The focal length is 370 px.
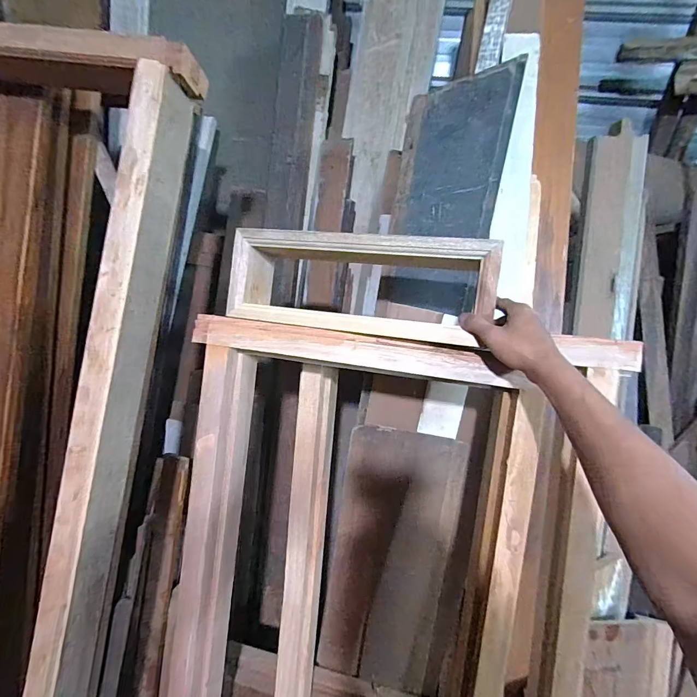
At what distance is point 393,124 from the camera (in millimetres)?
1125

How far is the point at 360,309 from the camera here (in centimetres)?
119.4

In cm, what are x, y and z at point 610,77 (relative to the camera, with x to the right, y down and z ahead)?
(101.7, -105.1, 143.4)

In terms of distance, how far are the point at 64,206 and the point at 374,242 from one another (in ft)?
2.687

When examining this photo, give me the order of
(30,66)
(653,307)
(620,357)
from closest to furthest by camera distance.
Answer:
(620,357)
(30,66)
(653,307)

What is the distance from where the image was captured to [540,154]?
2.752ft

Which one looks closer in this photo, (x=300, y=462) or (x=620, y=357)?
(x=620, y=357)

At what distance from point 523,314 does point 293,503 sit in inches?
21.03

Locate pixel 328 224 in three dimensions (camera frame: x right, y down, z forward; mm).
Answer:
(-60, -365, 1087)

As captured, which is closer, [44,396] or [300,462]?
[300,462]

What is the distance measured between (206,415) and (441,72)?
5.625 ft

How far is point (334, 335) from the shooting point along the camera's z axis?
560 mm

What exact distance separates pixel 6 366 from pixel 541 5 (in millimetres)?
1478

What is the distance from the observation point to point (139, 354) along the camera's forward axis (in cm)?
68.3

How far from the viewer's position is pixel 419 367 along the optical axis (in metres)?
0.541

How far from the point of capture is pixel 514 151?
31.40 inches

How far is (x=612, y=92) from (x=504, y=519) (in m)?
1.750

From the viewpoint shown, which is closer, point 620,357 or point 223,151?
point 620,357

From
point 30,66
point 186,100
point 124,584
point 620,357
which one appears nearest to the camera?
point 620,357

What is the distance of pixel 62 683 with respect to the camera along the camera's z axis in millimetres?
652

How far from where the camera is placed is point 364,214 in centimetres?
115.6

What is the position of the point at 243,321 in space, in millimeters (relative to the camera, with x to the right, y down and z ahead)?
(-170, -44, 598)

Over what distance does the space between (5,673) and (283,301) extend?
1.132m
